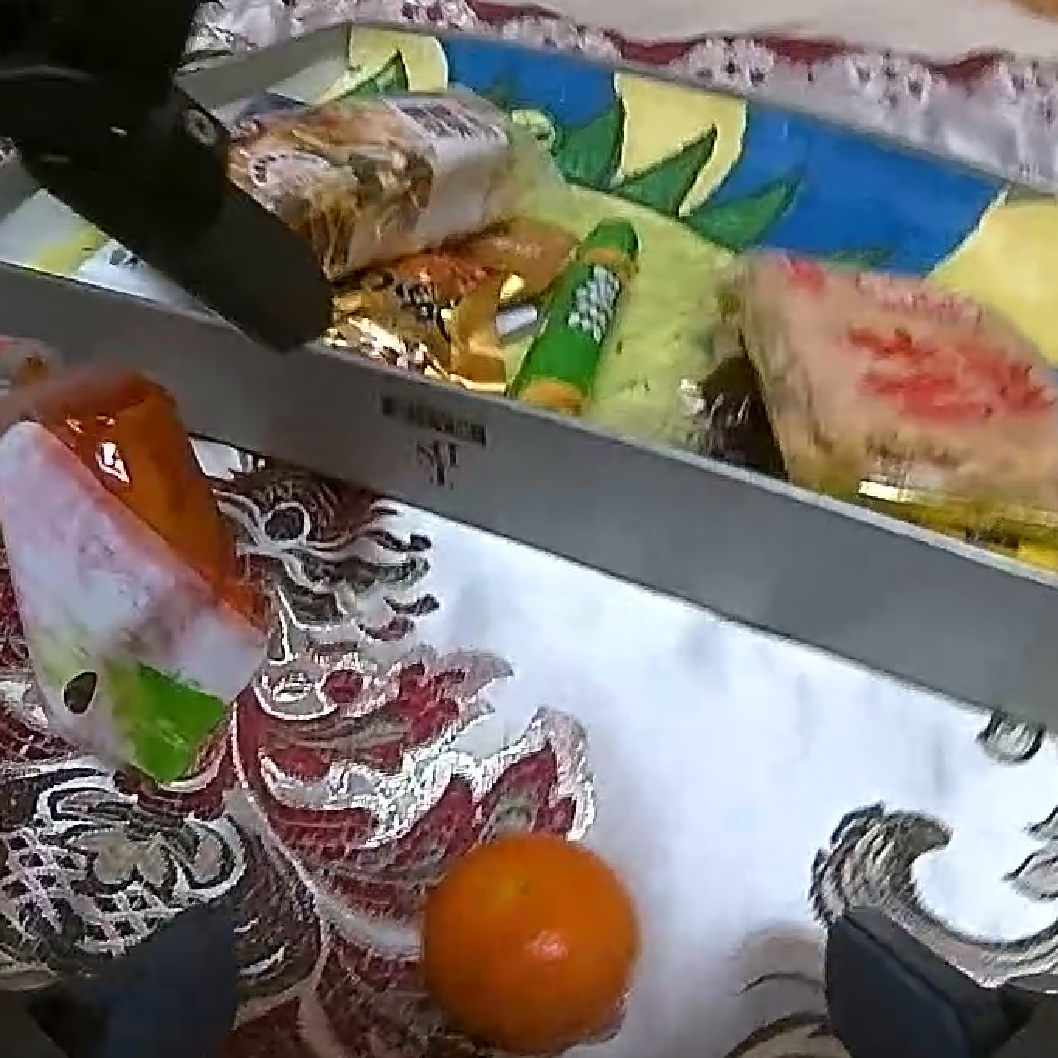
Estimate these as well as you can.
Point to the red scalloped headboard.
not visible
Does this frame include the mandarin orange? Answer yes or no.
yes
